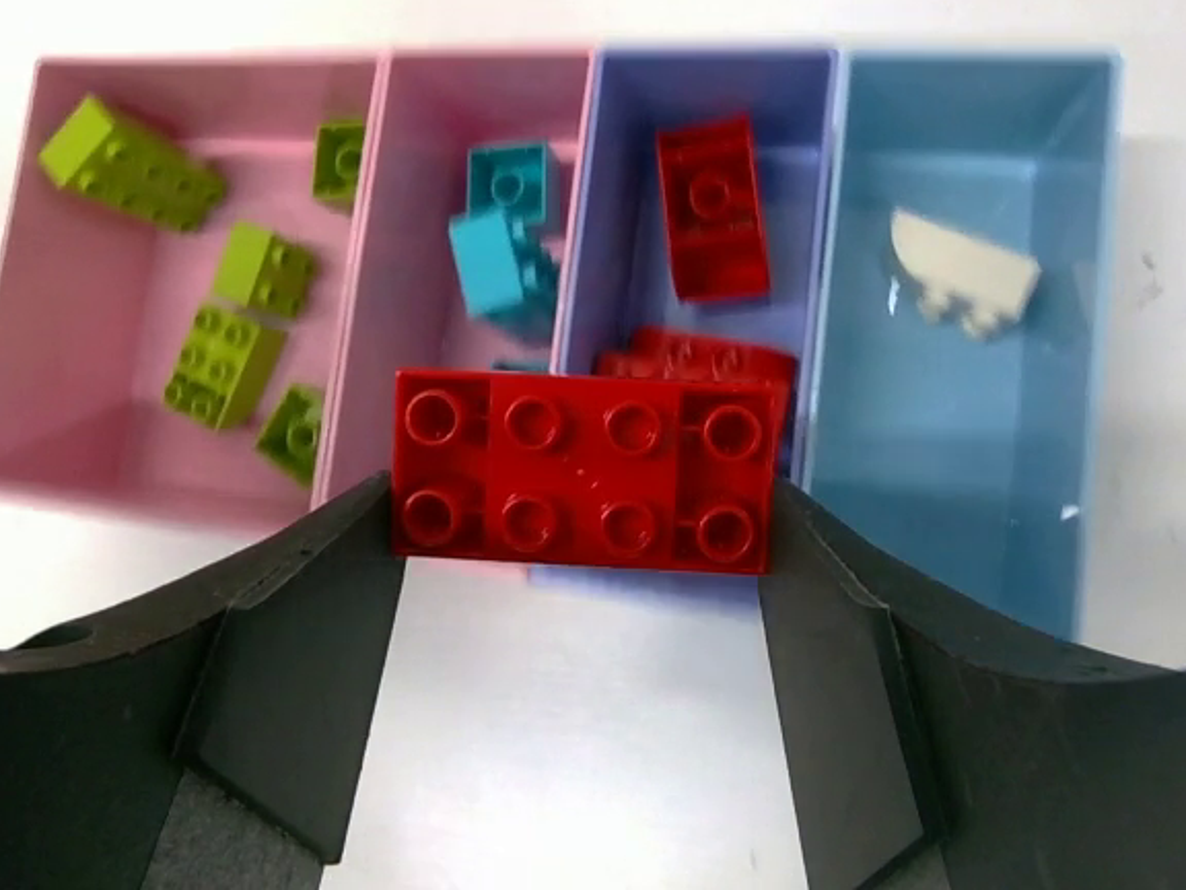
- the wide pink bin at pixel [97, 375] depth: 34.2 centimeters
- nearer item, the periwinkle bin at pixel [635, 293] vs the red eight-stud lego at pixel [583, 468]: The red eight-stud lego
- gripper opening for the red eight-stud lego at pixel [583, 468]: 3.1 centimeters
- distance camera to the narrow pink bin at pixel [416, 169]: 29.3 centimeters
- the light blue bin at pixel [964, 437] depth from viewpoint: 28.0 centimeters
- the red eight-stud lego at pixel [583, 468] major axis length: 6.3 centimeters
